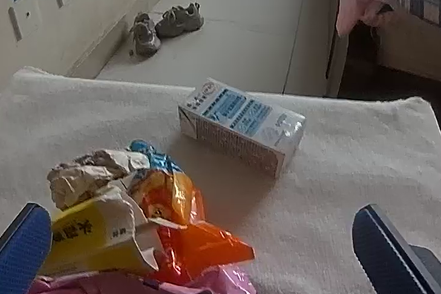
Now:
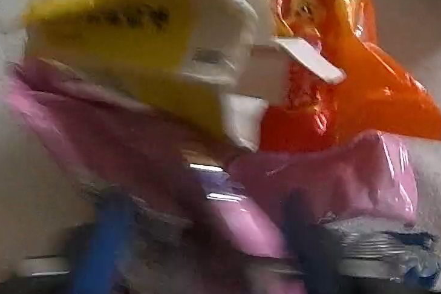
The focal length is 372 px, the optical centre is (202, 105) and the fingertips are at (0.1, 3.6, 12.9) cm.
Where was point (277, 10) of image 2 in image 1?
[142, 213]
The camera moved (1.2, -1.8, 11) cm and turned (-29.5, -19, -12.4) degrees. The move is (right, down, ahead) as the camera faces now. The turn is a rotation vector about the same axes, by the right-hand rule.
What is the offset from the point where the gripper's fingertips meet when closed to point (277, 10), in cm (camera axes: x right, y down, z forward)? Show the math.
Match in image 1: (142, 213)
Lens distortion: too large to triangulate
Depth by eye ≈ 14.2 cm
Right of the camera ≈ 3.0 cm
Down from the camera ≈ -3.8 cm
From the fingertips = (right, down, depth) - fingertips = (3.0, -3.8, 14.2) - (0.1, 3.6, 12.9) = (2.9, -7.4, 1.3) cm
Is that point where the fingertips would close? no
